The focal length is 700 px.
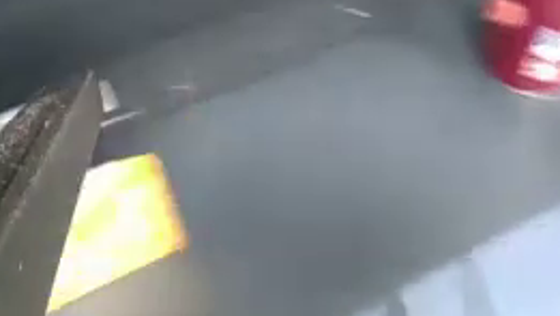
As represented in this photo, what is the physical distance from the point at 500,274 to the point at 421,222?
0.156ft

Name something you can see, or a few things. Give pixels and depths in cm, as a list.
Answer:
- blurred yellow-printed box [114,226]: 33.4 cm

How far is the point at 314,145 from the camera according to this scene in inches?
15.95

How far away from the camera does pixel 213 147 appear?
411 mm

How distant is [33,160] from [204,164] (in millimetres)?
306

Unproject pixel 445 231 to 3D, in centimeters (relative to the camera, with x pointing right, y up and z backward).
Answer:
(8.6, -3.7, -36.2)

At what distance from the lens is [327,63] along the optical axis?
1.457 ft

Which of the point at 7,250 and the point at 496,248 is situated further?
the point at 496,248

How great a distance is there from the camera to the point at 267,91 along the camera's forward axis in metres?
0.434

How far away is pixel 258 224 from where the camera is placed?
375 millimetres

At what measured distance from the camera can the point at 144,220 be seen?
13.41 inches

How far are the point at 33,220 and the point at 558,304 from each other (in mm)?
295

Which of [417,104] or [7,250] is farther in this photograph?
[417,104]

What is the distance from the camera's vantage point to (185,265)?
364 millimetres

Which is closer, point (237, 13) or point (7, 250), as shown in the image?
point (7, 250)

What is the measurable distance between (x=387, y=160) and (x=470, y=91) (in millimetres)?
73

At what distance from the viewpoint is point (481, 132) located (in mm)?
400

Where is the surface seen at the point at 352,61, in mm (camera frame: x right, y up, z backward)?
(47, 61, -444)
